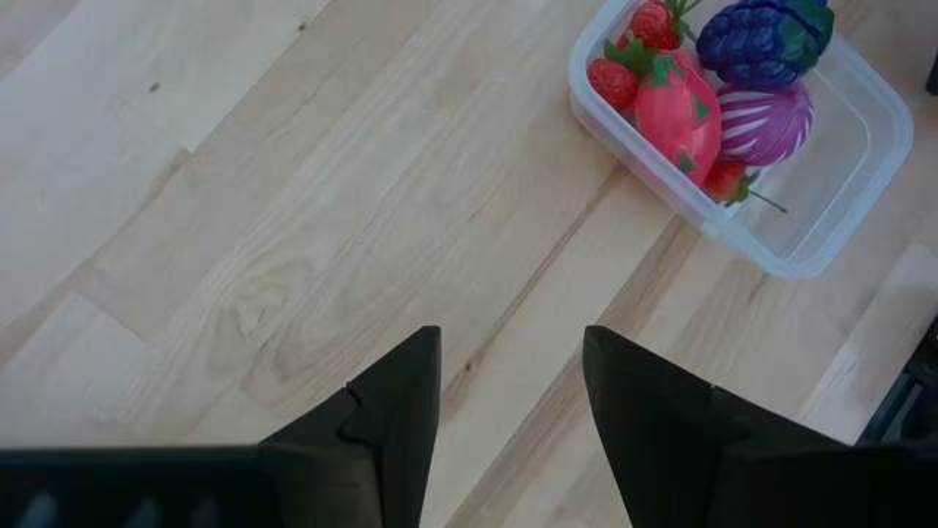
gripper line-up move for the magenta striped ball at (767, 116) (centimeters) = right by 14.4, then up by 4.6
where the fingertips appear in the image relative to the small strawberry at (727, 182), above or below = below
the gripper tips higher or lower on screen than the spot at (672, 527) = higher
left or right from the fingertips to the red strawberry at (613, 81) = right
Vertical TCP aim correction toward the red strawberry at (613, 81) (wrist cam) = up
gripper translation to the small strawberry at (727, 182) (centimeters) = right by 13.5, then up by 1.0, then forward by 17.5
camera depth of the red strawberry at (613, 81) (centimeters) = 25.1
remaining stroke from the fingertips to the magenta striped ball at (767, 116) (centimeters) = 16.4
